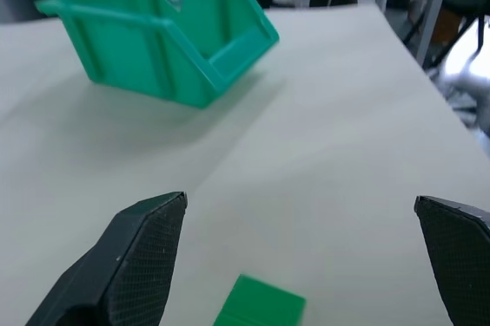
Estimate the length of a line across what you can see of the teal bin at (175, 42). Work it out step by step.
Actual span ≈ 20.1 cm
Endpoints: (72, 42), (276, 42)
Span in the image = 276 − 72 = 204 px
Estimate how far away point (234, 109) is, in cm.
30.3
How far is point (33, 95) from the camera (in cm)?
32.8
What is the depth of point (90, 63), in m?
0.33
